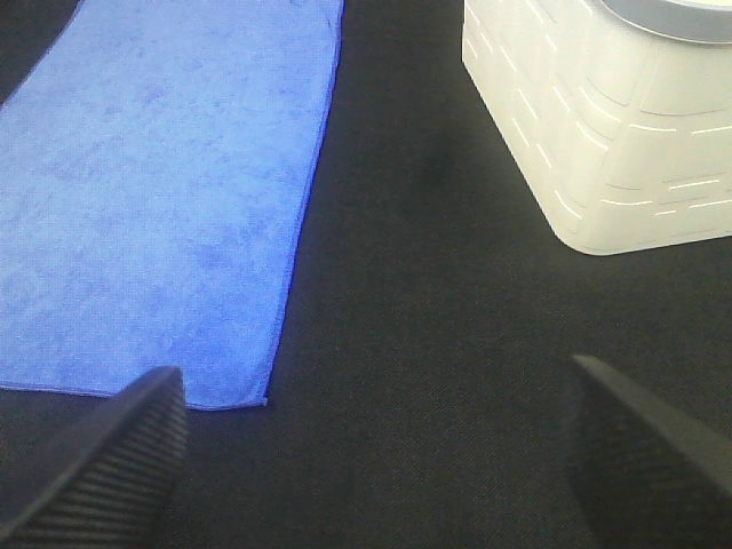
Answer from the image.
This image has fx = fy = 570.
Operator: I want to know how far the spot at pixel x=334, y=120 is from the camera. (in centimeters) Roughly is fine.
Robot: It's 55 centimeters away.
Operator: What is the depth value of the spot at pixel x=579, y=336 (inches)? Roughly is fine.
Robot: Estimated at 16 inches.
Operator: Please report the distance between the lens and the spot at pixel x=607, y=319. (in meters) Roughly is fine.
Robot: Estimated at 0.41 meters.
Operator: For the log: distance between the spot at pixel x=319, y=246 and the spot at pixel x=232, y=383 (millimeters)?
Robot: That's roughly 128 millimeters.
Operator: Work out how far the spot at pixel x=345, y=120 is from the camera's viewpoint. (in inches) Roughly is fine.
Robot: Around 22 inches.
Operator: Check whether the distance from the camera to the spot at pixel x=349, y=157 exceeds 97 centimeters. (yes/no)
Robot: no
